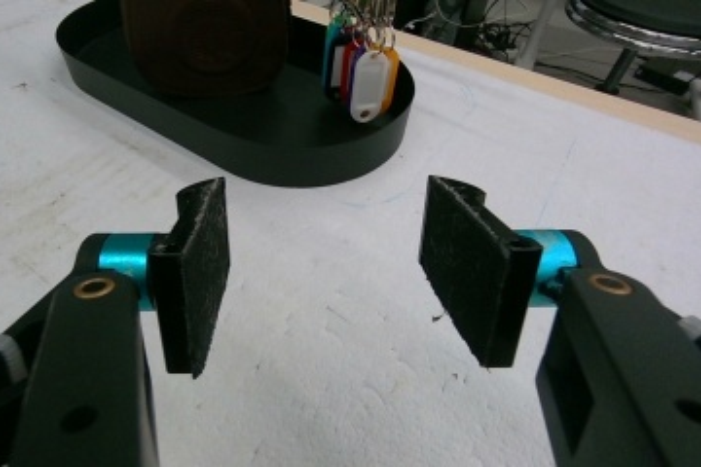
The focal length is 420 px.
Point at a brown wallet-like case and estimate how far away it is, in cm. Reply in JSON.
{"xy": [205, 37], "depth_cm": 28.5}
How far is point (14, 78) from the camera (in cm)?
33.8
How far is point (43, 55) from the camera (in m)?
0.363
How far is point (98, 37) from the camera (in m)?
0.377
